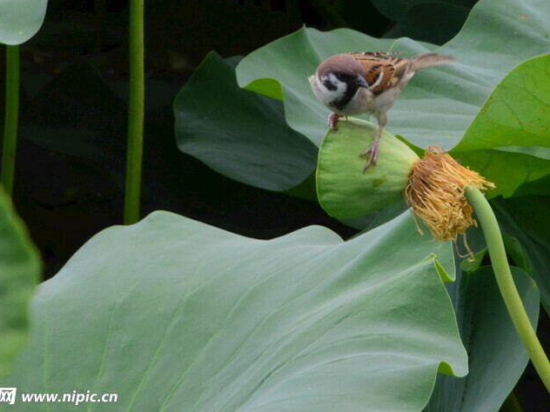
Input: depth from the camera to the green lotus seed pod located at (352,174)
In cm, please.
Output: 88.9 cm.
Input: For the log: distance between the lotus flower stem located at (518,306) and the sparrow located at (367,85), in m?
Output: 0.276 m.
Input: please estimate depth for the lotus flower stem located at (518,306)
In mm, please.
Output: 864 mm.
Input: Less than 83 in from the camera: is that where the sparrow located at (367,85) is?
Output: Yes.
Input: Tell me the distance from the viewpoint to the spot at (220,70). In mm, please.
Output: 1502 mm.
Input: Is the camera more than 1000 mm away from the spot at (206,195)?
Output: Yes.
